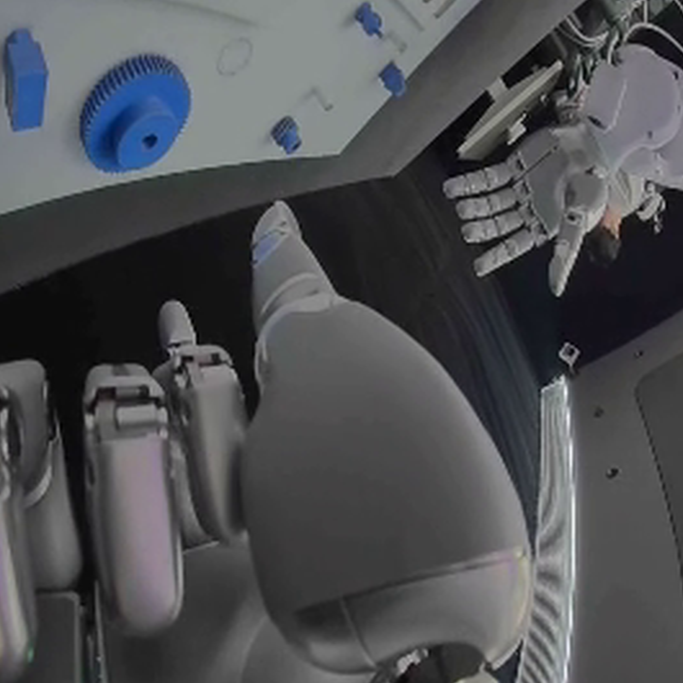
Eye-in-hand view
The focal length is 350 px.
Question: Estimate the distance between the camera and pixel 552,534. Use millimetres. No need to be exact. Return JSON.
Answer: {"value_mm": 1851}

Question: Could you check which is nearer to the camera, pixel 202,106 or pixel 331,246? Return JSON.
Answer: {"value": "pixel 202,106"}

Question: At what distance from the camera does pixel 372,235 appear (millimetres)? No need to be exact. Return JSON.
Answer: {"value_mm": 1254}

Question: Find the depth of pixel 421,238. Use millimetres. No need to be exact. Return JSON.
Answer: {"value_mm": 1677}

